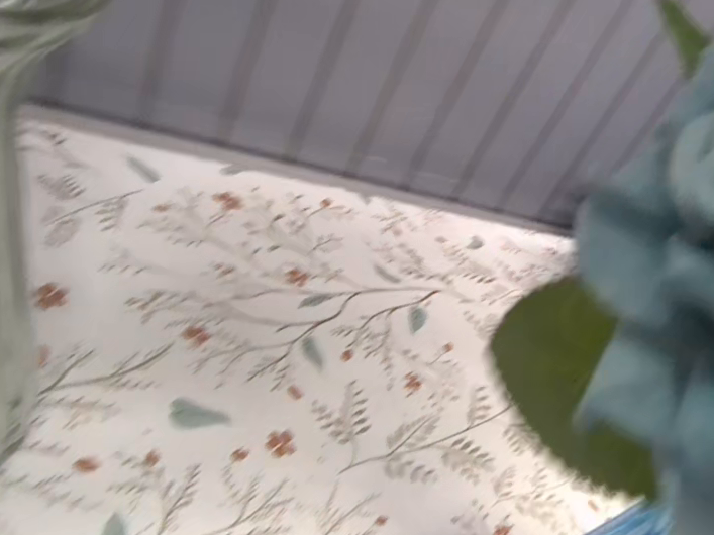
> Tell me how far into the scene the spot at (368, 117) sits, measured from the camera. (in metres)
0.609 m.
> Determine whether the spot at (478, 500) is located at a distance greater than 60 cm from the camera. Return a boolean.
False
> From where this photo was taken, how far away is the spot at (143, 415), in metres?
0.382 m.
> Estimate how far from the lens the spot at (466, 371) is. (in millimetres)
493 mm.
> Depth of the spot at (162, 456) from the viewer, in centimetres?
36.9 cm.
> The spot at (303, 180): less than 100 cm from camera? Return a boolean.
True
